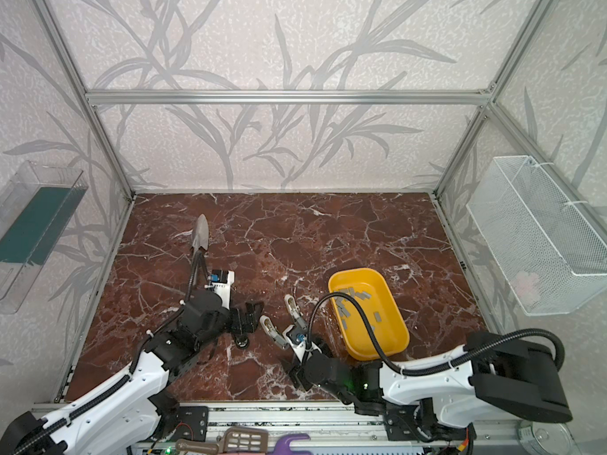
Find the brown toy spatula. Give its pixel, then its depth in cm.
(235, 439), 74.0 cm
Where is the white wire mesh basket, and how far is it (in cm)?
(560, 273), 62.0 cm
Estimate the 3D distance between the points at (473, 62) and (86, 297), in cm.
132.8
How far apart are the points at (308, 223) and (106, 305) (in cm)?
68.4
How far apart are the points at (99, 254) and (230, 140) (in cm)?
58.2
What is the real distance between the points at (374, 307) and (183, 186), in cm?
81.3
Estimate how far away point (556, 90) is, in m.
0.782
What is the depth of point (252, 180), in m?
1.247
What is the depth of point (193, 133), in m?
1.087
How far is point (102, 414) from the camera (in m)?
0.470
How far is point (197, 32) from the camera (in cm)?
84.9
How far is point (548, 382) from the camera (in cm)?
44.6
